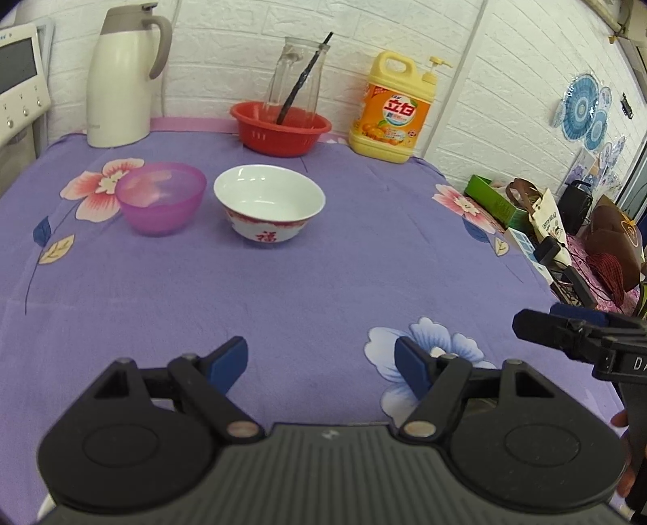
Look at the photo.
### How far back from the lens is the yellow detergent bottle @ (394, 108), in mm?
535 mm

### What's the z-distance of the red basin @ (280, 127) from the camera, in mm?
421 mm

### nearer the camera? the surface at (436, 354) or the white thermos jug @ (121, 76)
the surface at (436, 354)

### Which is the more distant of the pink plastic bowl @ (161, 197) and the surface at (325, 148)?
the surface at (325, 148)

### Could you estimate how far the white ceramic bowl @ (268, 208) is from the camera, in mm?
330 mm

